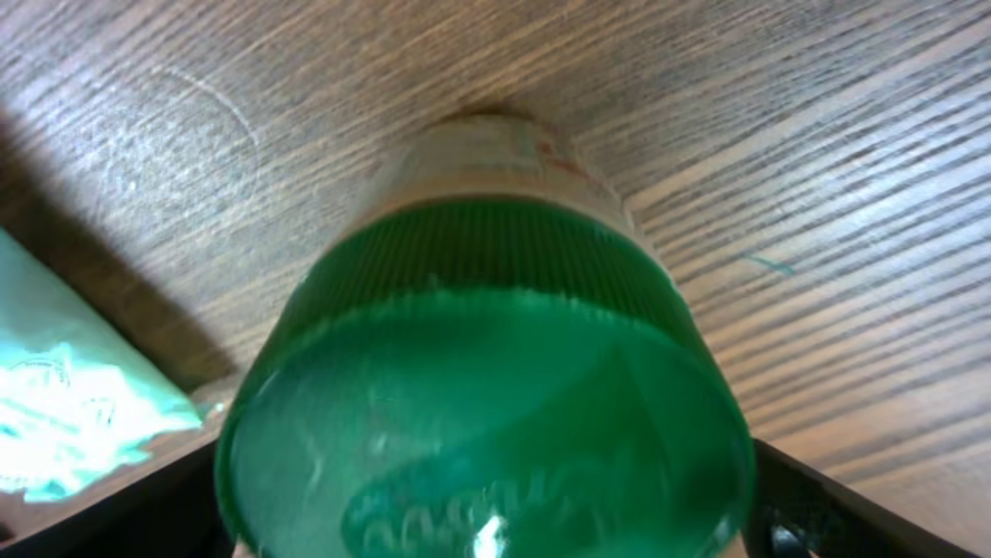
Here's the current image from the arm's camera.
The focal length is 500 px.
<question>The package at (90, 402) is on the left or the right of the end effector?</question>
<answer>Going by the photo, left.</answer>
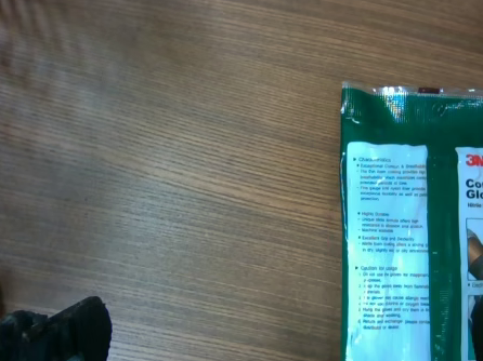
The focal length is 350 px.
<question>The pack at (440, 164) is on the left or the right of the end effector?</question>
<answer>Going by the photo, right.</answer>
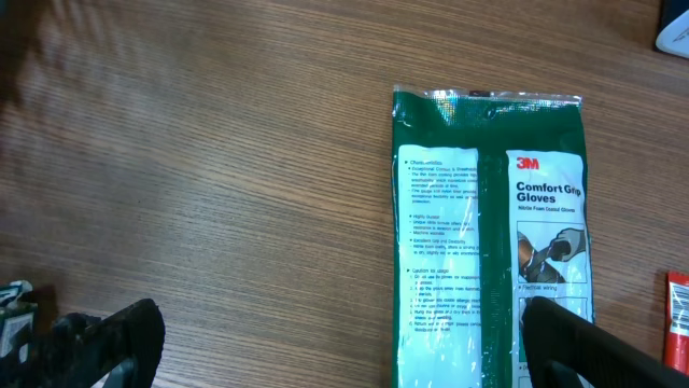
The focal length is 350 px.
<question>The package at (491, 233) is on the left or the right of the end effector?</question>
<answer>Going by the photo, right.</answer>
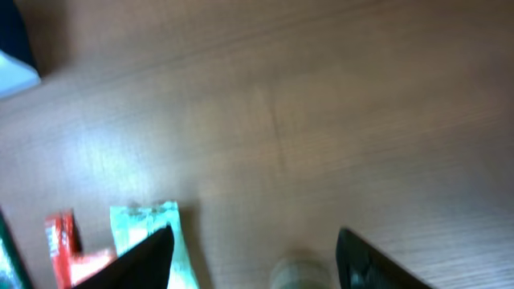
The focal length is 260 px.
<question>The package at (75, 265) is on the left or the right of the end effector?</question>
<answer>Going by the photo, left.</answer>
